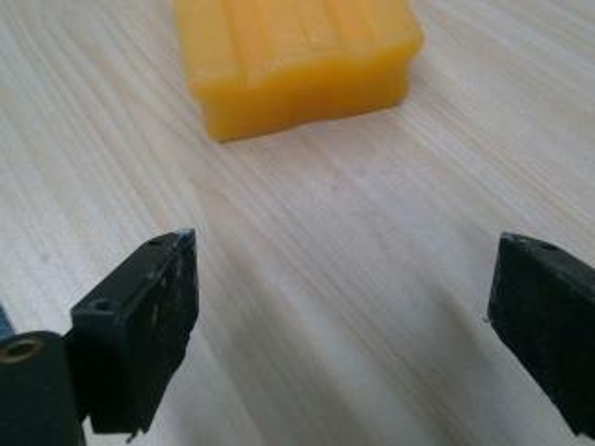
Q: Give me the direct distance from the surface at (322, 400) to the surface at (463, 398). (Unit: centimetres)
A: 3.8 cm
Q: How far is it from the surface at (462, 123) over to the surface at (568, 34)? (Unit: centimetres)
A: 6.0 cm
Q: Report the depth value at the surface at (568, 34). (Unit: centimetres)
A: 15.1 cm
Q: Would you say the surface at (462, 123) sits under 10 cm away from the camera? True or false?
A: False
Q: What's the camera depth reading for the surface at (515, 196)? (Unit: centimetres)
A: 12.9 cm
Q: From the camera, how far is the surface at (463, 398)? (Unit: centimetres)
A: 10.8 cm
Q: Depth of the surface at (92, 38) from the viewer? (Unit: centimetres)
A: 16.7 cm
Q: Guess how far the surface at (322, 400) is from the lens. (Unit: centimetres)
A: 11.0 cm
